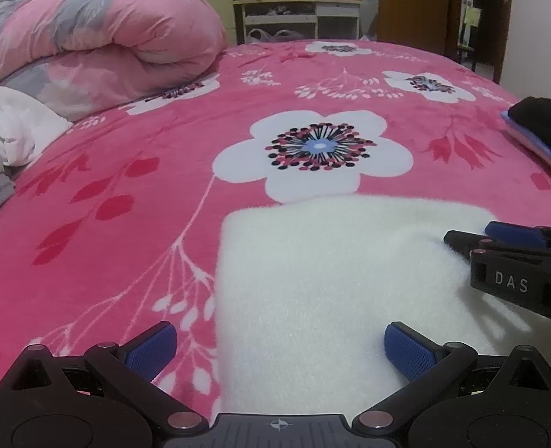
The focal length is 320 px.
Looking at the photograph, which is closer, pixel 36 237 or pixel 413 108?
pixel 36 237

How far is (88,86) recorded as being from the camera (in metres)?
0.571

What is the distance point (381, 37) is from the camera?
1.916 m

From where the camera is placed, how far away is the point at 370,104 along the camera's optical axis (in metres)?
0.520

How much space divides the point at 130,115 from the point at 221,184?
34.1 cm

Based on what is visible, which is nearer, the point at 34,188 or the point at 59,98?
the point at 34,188

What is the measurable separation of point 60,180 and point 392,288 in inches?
18.18

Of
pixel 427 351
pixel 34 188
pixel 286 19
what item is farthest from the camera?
pixel 286 19

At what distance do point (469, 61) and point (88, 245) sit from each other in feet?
11.680

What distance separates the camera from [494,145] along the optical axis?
1.403ft

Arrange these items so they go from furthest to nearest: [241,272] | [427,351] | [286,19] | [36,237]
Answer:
[286,19]
[36,237]
[241,272]
[427,351]

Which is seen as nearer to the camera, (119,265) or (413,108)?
(119,265)

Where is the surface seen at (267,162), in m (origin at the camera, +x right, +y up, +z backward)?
(-0.010, 0.075, -0.390)

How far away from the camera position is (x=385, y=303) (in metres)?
0.160

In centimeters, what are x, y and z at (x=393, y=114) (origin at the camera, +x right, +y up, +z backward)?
(19.3, 18.3, -49.0)

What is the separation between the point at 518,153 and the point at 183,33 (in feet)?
2.178

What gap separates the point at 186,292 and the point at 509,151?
0.512 meters

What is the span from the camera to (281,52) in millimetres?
884

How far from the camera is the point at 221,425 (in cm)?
5.7

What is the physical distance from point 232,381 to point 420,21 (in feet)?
8.557

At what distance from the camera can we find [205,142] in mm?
440

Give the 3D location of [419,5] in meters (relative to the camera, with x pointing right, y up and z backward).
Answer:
(1.028, 1.623, -1.797)

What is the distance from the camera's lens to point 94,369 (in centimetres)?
7.7
